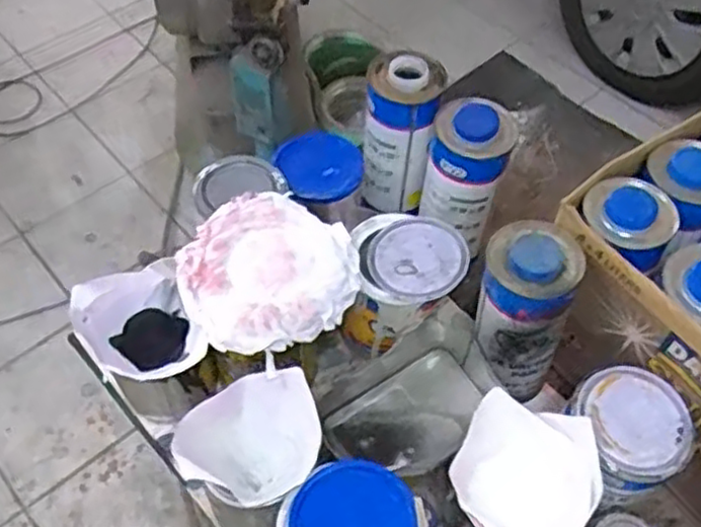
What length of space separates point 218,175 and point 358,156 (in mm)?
156

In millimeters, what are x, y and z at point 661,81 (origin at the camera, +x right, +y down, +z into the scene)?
(915, -534, 2138)

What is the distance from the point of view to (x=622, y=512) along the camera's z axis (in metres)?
0.653

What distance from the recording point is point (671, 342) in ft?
2.057

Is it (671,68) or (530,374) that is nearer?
(530,374)

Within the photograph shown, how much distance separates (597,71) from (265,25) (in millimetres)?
1621

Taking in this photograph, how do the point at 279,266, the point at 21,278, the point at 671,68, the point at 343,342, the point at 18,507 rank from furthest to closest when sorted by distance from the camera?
1. the point at 671,68
2. the point at 21,278
3. the point at 18,507
4. the point at 343,342
5. the point at 279,266

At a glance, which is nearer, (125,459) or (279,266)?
(279,266)

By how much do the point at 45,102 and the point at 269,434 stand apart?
1969mm

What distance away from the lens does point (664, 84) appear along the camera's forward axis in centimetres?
213.7

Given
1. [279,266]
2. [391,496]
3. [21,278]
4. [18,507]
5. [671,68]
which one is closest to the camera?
[391,496]

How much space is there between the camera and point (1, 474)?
1.488 metres

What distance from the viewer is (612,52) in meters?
2.209

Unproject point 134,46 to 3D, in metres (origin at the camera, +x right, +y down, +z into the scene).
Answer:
(-0.687, -0.690, 2.311)

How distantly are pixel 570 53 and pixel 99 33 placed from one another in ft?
5.167

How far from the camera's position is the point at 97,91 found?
2.296 metres

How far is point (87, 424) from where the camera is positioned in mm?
1541

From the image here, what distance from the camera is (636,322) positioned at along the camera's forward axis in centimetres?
65.9

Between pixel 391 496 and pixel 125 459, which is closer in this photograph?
pixel 391 496

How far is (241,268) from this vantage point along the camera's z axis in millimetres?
670

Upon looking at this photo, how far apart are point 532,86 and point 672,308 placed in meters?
0.595

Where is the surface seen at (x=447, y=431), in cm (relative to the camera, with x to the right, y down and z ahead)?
(9.9, 17.2, 74.7)

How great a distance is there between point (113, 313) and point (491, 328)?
36.5cm
